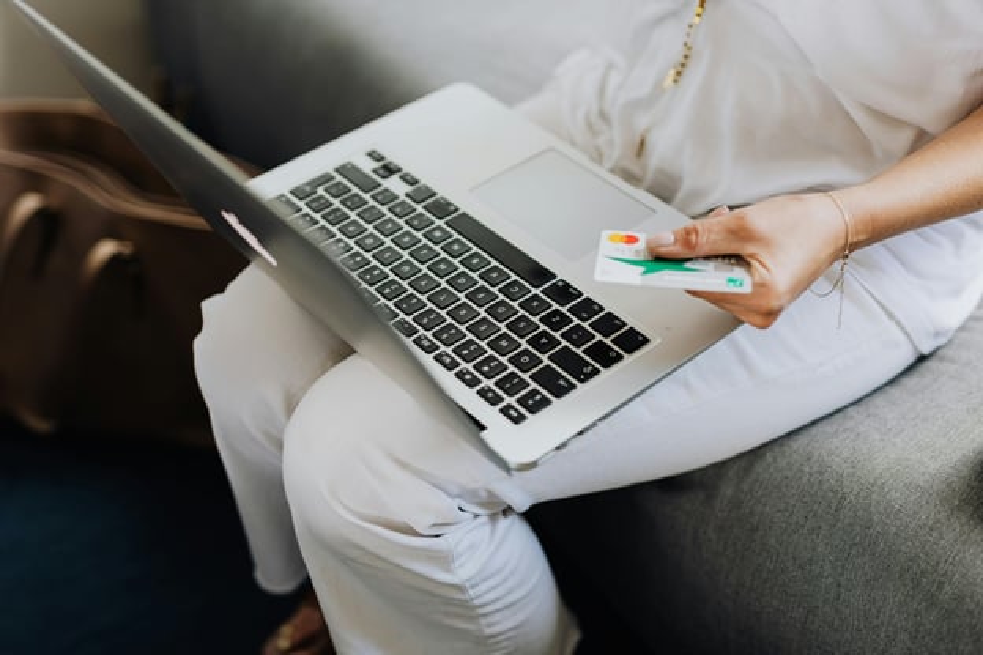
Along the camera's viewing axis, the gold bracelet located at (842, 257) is 1001 mm out.
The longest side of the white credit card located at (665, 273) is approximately 88 mm.
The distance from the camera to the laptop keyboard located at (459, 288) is 1021 mm.
